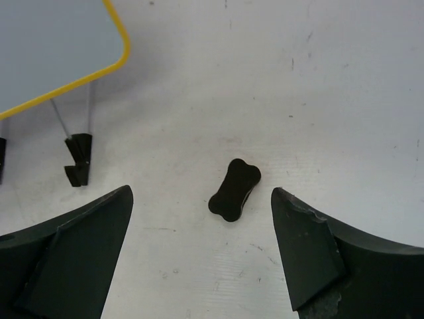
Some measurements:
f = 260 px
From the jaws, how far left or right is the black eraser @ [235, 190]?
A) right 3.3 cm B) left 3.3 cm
A
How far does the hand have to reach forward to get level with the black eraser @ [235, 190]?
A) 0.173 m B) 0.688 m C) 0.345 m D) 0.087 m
D
